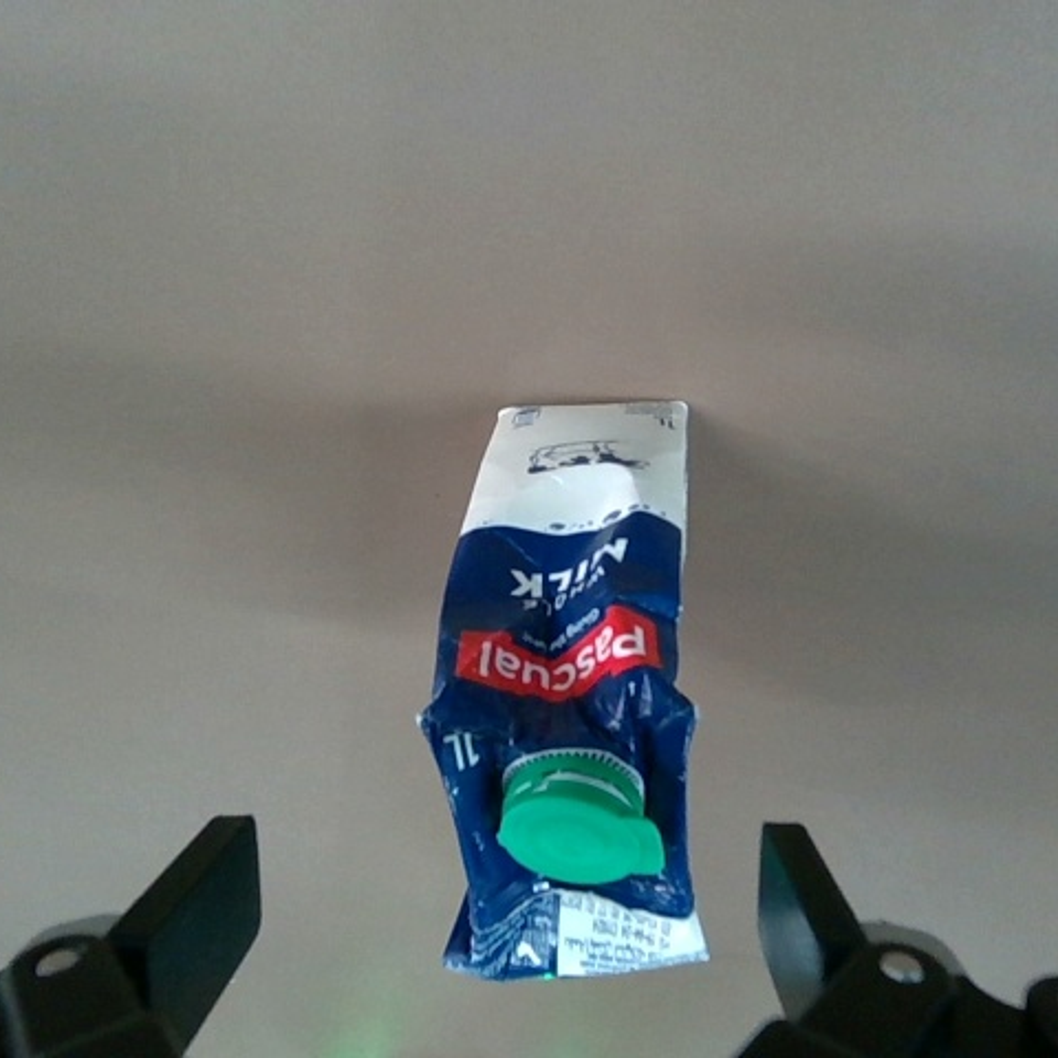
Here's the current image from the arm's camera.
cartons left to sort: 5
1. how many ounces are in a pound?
there are 16 ounces in a pound.
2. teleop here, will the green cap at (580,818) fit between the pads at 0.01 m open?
No
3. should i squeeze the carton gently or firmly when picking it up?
gently
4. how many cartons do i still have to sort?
you still have 5 cartons to sort.
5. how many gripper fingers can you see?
two fingers
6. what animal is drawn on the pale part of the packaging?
it looks like a line drawing of a cow.
